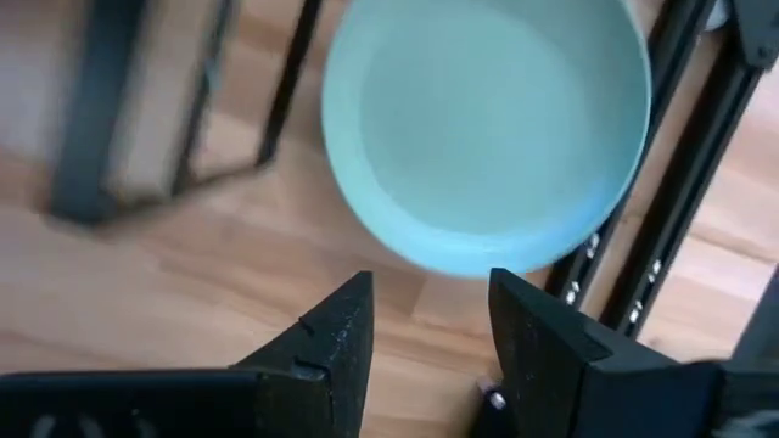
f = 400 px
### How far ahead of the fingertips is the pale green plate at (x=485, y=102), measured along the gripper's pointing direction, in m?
approximately 0.171 meters

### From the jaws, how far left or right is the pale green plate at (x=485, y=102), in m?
right: 0.046 meters

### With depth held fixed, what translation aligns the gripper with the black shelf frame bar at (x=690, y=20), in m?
right: 0.179 meters, up: 0.088 meters

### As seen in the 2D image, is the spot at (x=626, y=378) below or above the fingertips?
below

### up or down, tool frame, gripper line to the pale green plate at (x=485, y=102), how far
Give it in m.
up: 0.037 meters

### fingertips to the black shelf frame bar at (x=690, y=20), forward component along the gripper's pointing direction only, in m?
approximately 0.187 meters

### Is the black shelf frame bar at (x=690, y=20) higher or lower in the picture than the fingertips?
higher

